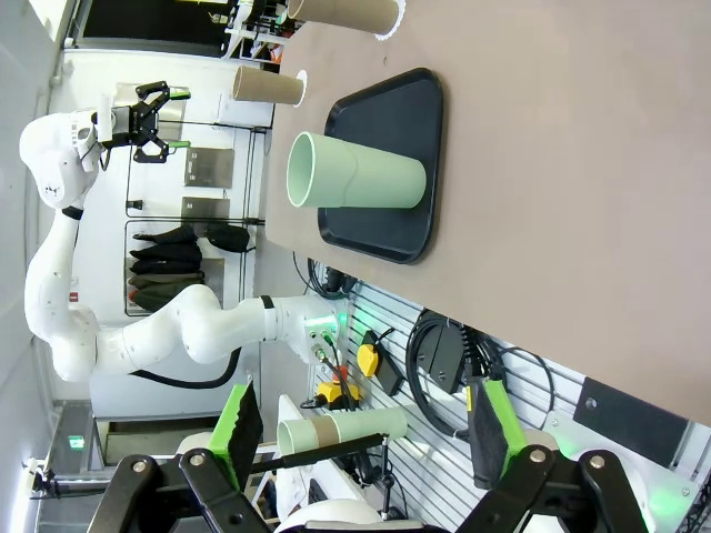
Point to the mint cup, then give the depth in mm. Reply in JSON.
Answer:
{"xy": [356, 171], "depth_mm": 439}

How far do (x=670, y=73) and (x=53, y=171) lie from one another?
0.844m

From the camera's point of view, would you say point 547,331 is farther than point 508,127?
No

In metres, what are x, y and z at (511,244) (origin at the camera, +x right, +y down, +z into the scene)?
(0.154, -0.033, 0.379)

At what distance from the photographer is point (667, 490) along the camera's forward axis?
1.011 feet

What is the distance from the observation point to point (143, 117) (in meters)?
0.583

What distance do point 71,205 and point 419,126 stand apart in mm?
648

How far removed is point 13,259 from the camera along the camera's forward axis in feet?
8.663

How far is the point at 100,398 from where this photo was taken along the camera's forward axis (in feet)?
12.068

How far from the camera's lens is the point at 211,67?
3638mm

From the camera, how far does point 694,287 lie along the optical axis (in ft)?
0.711

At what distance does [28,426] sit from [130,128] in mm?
3867

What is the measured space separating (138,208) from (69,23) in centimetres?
229.7

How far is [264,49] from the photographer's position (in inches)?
123.89

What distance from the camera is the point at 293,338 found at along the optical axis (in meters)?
0.991

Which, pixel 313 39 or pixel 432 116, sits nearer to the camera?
pixel 432 116

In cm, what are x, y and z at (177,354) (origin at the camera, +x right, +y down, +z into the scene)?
(-192.0, 82.0, 393.5)

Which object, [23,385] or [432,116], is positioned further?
[23,385]
